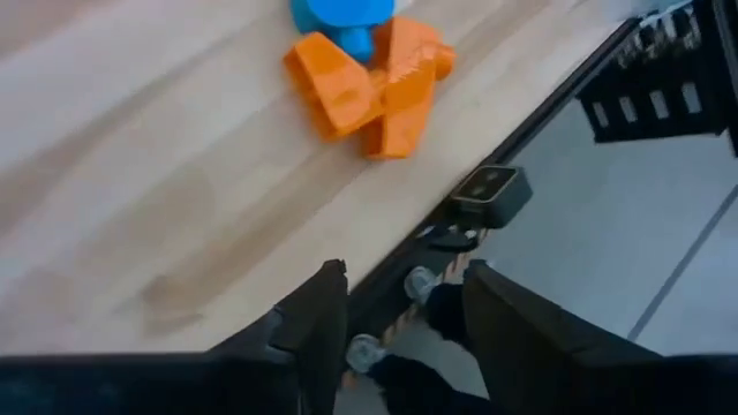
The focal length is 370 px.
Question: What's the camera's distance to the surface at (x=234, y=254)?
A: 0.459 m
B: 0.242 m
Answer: B

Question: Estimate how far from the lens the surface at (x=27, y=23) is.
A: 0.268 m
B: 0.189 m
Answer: B

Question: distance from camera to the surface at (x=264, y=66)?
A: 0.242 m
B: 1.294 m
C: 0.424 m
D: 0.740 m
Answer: A

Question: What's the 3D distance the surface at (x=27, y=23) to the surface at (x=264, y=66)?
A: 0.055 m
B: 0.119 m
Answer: B

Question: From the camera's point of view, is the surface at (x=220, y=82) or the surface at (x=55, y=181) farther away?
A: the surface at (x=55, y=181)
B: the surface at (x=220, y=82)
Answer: B

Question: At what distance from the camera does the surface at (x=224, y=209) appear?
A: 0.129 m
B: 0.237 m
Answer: B

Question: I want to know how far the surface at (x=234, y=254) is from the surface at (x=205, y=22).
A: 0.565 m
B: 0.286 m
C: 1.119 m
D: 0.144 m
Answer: D

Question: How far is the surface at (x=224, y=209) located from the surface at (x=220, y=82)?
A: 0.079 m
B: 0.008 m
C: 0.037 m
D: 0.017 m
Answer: A

